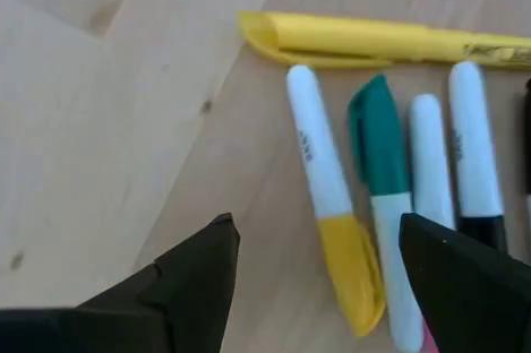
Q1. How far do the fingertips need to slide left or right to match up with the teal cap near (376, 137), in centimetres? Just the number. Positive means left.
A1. -2.0

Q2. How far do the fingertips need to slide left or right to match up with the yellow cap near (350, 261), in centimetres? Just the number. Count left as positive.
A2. -1.2

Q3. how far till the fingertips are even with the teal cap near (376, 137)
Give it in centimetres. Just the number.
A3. 1.7

